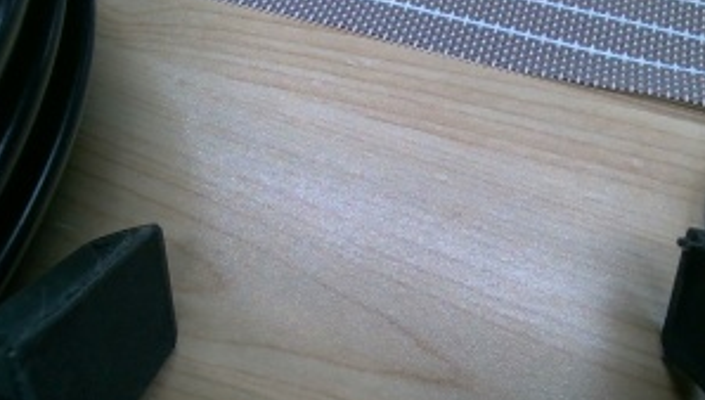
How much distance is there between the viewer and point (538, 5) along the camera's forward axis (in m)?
0.134

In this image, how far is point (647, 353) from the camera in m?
0.092

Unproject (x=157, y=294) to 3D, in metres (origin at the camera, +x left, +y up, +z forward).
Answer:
(0.030, -0.015, 0.081)

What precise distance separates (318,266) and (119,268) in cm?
4.0

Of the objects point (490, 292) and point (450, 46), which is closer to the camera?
point (490, 292)

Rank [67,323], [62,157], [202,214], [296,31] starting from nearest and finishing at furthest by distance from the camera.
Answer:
[67,323], [62,157], [202,214], [296,31]

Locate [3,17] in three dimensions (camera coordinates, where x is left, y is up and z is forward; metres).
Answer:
(0.049, 0.025, 0.075)

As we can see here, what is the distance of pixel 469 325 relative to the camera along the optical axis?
0.313 feet

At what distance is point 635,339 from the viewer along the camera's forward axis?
0.093 meters

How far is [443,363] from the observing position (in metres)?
0.092

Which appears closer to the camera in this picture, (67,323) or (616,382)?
(67,323)

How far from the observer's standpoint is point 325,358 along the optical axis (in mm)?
94

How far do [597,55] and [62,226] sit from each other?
128 mm

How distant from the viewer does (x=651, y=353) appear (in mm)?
92

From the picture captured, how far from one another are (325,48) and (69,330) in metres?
0.090

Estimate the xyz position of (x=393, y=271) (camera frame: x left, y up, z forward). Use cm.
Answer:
(-0.8, -1.4, 10.1)

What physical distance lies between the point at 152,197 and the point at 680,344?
0.103 m

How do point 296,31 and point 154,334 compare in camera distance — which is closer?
point 154,334

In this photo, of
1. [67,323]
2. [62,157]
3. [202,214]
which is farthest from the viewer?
[202,214]

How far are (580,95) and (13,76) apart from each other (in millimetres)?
112

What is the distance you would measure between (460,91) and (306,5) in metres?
0.046

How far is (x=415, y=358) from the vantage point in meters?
0.093

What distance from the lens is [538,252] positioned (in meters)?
0.102
